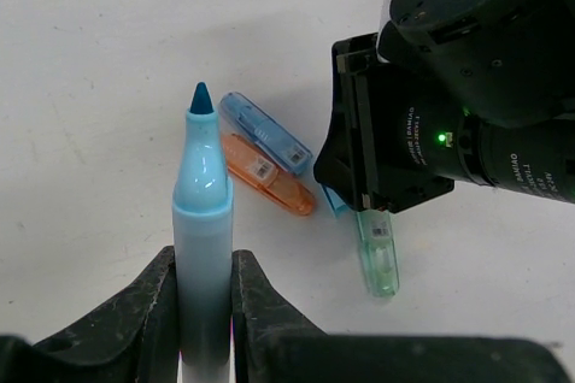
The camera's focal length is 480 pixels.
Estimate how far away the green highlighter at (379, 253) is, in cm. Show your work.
Physical size ≈ 2.6 cm
Opposite edges: (359, 256), (394, 251)
Size in the image = √((394 − 359)² + (256 − 251)²) = 35 px
Distance = focal length × physical size ÷ size in the image = 480 × 2.6 ÷ 35 = 35.7 cm
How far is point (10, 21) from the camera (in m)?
0.37
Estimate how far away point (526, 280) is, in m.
0.38
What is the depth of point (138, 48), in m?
0.38
